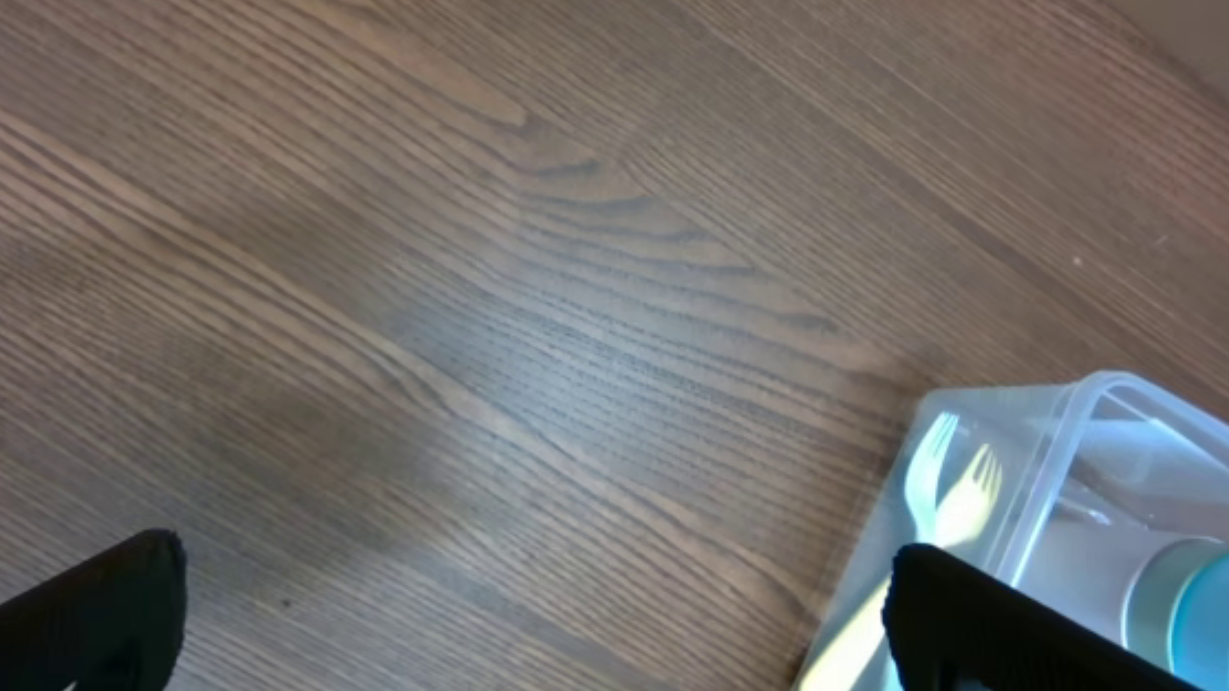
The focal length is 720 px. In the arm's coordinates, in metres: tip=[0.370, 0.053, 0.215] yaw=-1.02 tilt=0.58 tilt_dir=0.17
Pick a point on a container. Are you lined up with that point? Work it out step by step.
Container: at (1119, 480)
Going straight down, the gripper lands at: (418, 430)
Offset right in the picture ~ 0.353 m
Offset up in the picture ~ -0.028 m
Picture right, in the arm's axes = (cos(yaw), sin(yaw)) = (cos(-1.02), sin(-1.02)) = (0.523, -0.852)
Picture up, in the arm's axes = (-sin(yaw), cos(yaw)) = (0.852, 0.523)
Move = offset right * picture right + offset up * picture up = 0.353 * (0.523, -0.852) + (-0.028) * (0.852, 0.523) = (0.161, -0.315) m
Target = tip + move = (0.370, 0.053) + (0.161, -0.315) = (0.531, -0.262) m
Length of the move = sqrt(0.161**2 + (-0.315)**2) = 0.354 m
Lined up (within 0.02 m)? 0.354 >= 0.02, so no
